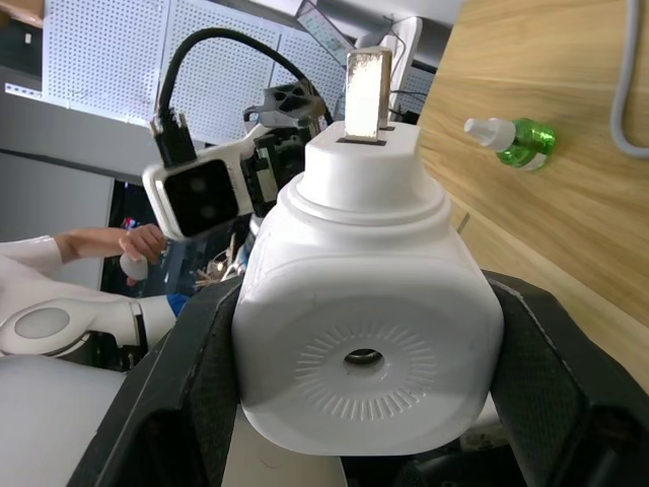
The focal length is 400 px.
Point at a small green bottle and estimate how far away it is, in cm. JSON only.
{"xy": [521, 142], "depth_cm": 34.7}
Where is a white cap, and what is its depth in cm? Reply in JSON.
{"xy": [494, 132], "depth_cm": 34.4}
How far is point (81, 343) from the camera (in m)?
0.310
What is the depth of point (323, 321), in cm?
7.6
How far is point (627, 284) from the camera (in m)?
0.267
